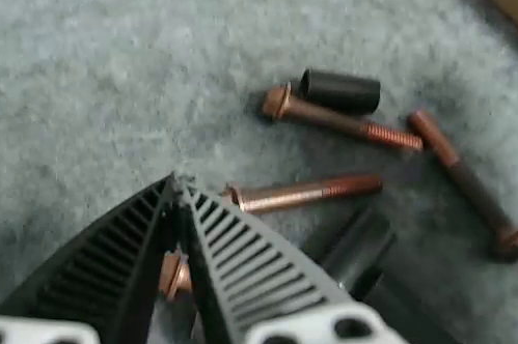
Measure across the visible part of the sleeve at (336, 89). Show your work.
Real size ≈ 1.7 cm
Edges: (333, 109), (339, 73)
Size in pixels = √((339 - 333)² + (109 - 73)²) = 36 px
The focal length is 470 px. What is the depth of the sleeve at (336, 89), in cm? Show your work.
Depth = focal length · real size / size in pixels = 470 · 1.7 / 36 = 22.2 cm
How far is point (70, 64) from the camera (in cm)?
22.1
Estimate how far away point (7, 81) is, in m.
0.21
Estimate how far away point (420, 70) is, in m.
0.24
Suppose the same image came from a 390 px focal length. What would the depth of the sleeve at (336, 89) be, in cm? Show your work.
Depth = focal length · real size / size in pixels = 390 · 1.7 / 36 = 18.4 cm
